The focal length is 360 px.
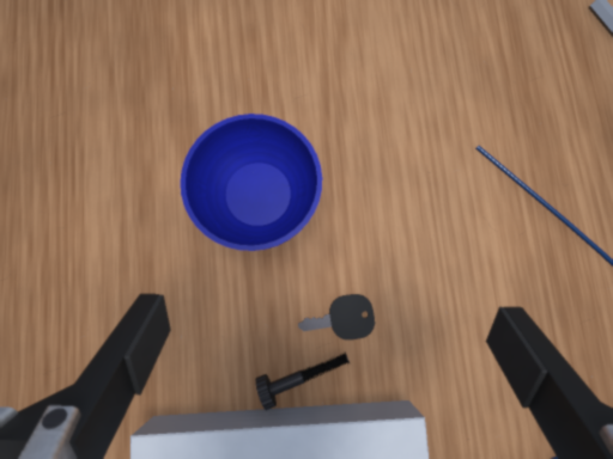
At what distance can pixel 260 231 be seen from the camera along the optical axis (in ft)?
0.756

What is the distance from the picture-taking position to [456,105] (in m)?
0.254

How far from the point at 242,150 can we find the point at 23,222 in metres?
0.154

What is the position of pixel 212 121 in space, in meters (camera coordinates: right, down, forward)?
(-0.066, -0.076, 0.250)

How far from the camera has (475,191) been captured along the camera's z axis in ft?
0.800

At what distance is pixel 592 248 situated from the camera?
0.779 feet

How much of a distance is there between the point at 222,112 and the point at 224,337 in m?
0.153

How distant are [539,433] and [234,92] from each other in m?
0.297

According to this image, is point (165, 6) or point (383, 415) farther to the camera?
point (165, 6)

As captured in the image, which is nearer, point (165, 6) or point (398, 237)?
point (398, 237)

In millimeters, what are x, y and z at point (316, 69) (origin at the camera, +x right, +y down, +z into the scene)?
(7, -115, 257)

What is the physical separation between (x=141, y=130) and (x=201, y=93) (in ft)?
0.160

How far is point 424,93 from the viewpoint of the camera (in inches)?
10.03

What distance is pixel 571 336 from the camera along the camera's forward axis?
0.230 m

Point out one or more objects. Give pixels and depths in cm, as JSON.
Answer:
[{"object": "bolt", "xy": [293, 380], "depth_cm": 21.1}, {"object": "bowl", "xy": [250, 182], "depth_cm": 23.9}, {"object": "key", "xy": [345, 318], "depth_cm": 22.7}]

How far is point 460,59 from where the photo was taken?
0.259 m

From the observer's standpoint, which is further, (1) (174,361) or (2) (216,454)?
(1) (174,361)

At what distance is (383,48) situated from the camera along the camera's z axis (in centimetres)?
26.0
